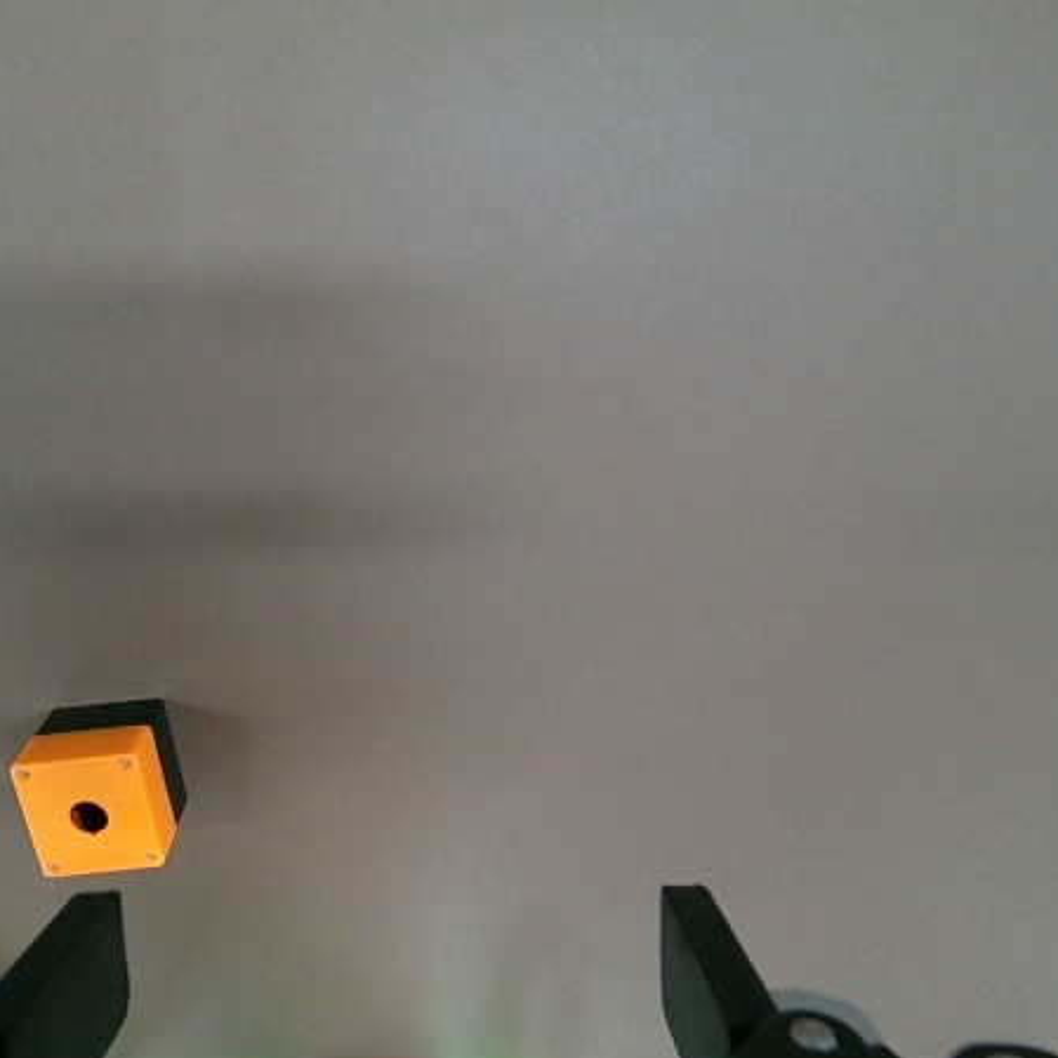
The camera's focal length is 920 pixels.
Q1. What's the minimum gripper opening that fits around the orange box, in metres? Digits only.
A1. 0.093

